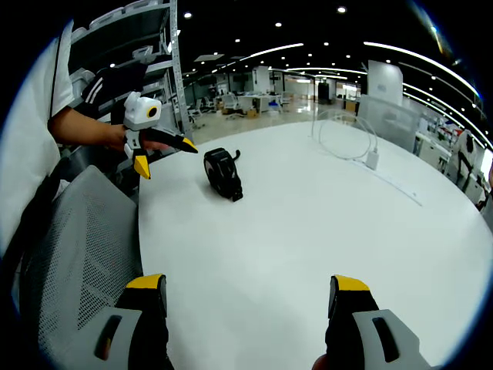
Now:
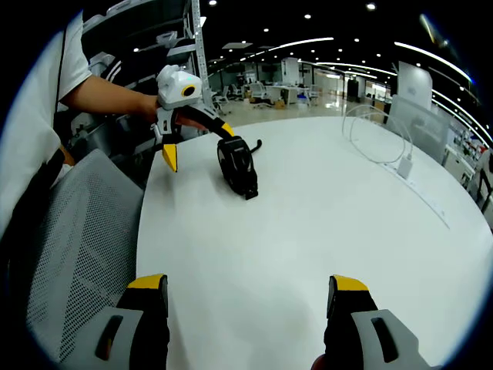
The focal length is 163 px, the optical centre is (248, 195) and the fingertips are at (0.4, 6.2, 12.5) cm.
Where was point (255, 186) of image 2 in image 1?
[240, 190]
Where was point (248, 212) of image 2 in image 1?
[235, 213]
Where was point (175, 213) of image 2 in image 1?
[169, 220]
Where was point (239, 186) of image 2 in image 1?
[226, 190]
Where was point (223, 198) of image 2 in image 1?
[212, 202]
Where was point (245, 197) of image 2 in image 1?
[232, 200]
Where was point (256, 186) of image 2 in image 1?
[241, 190]
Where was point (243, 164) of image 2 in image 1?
[229, 171]
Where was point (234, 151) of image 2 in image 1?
[220, 161]
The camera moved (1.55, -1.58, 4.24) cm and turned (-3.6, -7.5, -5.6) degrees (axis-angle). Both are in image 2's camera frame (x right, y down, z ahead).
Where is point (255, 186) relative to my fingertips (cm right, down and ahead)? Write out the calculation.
In image 1: (240, 190)
Lens distortion: small
With the camera's turn undone = (240, 190) rotated by (3.6, 7.5, 5.6) degrees = (262, 180)
Parallax in x = 262 - 255 = 7 px, too small to triangulate
Depth by eye ≈ 27.6 cm
Right of the camera = (x - centre x) · depth / focal length = (255 - 248) · 27.6 / 163 = 1.2 cm
Down from the camera = (y - centre y) · depth / focal length = (186 - 195) · 27.6 / 163 = -1.5 cm
From the fingertips = (right, down, depth) - fingertips = (1.2, -1.5, 27.6) - (0.4, 6.2, 12.5) = (0.8, -7.7, 15.1) cm
Between the fingers? no
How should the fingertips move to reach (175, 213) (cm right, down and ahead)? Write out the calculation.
In image 1: (169, 220)
Lens distortion: too large to triangulate
Depth by eye ≈ 26.7 cm
Right of the camera ≈ -13.0 cm
Down from the camera ≈ 3.1 cm
From the fingertips = (right, down, depth) - fingertips = (-13.0, 3.1, 26.7) - (0.4, 6.2, 12.5) = (-13.4, -3.1, 14.2) cm
Between the fingers? no
